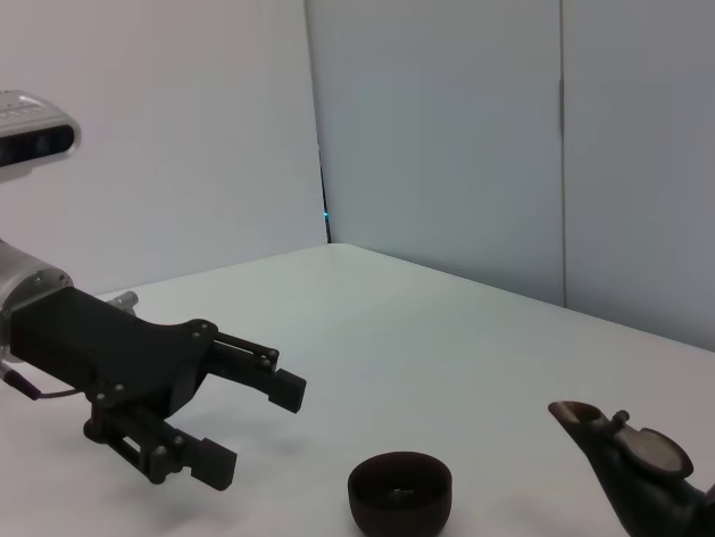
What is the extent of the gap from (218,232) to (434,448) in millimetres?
528

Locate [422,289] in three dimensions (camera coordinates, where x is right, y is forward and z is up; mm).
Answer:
(68, 723, -22)

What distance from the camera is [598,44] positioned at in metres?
0.561

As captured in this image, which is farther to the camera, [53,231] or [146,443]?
[53,231]

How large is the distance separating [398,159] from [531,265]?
0.707 ft

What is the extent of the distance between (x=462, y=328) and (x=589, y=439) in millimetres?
331

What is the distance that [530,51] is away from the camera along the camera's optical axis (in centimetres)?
61.9

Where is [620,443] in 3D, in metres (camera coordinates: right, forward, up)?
(0.101, 0.266, -0.067)

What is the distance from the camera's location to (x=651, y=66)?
0.527 metres

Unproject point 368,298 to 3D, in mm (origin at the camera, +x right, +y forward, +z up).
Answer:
(12, 708, -31)

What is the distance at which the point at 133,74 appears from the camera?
0.772 meters

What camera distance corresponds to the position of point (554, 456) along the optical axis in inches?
15.61

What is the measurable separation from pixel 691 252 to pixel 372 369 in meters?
0.265

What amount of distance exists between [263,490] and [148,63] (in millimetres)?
557

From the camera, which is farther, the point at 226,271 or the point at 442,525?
the point at 226,271

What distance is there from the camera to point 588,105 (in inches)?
22.97

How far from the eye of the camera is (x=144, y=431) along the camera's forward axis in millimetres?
328

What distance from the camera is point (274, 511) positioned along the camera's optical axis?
0.368 m

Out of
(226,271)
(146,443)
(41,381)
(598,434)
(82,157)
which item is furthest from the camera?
(226,271)

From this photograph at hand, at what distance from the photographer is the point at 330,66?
2.834 ft

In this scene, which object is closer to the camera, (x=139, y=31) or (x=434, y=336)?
(x=434, y=336)

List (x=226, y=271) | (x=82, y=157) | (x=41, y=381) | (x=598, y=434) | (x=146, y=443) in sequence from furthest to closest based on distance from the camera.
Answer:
(x=226, y=271)
(x=82, y=157)
(x=41, y=381)
(x=146, y=443)
(x=598, y=434)

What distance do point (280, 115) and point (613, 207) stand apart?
0.455m
